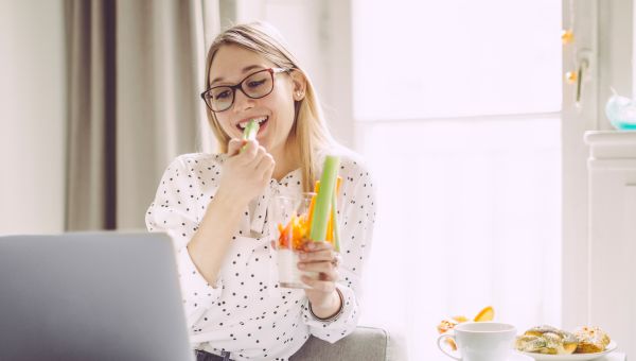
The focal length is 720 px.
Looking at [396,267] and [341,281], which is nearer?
[341,281]

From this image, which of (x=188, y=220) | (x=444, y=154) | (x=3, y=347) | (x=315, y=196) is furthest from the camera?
(x=444, y=154)

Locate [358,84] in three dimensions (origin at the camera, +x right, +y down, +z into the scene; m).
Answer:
(0.16, -0.36, 2.72)

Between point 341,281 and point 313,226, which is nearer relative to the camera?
point 313,226

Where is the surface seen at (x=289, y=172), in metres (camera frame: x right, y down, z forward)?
(-0.07, -0.02, 1.72)

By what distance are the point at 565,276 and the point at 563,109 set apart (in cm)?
55

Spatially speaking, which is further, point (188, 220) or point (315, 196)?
point (188, 220)

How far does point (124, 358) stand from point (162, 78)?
1606mm

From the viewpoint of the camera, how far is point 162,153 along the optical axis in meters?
2.34

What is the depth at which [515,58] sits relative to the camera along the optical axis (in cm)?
249

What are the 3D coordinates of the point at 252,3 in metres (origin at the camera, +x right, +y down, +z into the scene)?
(-0.24, -0.65, 2.62)

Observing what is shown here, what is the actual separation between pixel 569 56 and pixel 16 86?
177 cm

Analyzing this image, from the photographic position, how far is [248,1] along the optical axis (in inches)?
102

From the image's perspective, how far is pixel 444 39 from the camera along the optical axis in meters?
2.58

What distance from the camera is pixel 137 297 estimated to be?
84 centimetres

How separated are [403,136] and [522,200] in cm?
49

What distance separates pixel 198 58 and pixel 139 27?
23cm

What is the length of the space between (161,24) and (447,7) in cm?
101

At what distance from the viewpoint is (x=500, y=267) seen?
2.52 m

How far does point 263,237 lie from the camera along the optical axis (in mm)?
1588

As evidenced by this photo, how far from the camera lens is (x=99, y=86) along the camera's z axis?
7.84 ft

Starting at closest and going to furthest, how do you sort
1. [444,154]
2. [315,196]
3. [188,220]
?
[315,196] < [188,220] < [444,154]

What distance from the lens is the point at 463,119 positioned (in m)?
2.56
